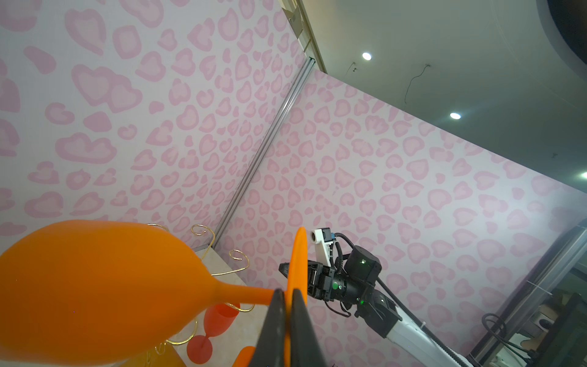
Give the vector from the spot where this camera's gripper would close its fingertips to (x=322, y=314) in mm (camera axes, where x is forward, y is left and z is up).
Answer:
(763, -156, -460)

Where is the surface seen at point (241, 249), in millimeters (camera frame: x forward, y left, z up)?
(1016, 218, -305)

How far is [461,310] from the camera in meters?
0.690

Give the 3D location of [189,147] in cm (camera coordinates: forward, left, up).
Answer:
(65.6, 30.7, 10.8)

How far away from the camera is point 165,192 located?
0.668m

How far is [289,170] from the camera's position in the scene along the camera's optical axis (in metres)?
0.943

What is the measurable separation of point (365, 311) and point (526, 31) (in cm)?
209.5

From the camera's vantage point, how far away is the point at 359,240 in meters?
0.826

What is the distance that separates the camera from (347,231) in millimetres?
844

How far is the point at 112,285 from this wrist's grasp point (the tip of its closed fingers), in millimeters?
87

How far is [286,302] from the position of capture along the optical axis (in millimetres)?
85

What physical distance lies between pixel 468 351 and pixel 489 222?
0.403 m

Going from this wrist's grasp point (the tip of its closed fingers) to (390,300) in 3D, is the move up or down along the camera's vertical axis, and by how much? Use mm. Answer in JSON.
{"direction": "down", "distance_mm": 207}

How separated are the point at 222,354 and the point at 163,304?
0.667 meters

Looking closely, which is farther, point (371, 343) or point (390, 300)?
point (371, 343)

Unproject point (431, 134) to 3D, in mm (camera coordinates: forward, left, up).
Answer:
(751, -534, 168)

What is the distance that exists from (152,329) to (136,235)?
5.2 centimetres

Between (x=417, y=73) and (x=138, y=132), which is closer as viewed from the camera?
(x=138, y=132)

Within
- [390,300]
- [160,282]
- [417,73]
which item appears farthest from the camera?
[417,73]

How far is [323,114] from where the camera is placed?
89.5 cm

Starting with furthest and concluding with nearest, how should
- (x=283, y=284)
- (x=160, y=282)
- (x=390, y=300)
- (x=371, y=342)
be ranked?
(x=283, y=284)
(x=371, y=342)
(x=390, y=300)
(x=160, y=282)

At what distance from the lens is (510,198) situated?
25.92 inches

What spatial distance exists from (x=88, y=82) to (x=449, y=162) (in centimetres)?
102.2

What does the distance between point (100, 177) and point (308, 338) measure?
624 mm

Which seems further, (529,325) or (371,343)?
(371,343)

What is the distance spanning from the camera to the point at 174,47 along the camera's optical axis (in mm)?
486

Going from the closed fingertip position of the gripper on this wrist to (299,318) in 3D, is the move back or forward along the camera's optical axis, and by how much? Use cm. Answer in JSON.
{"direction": "back", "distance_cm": 2.1}
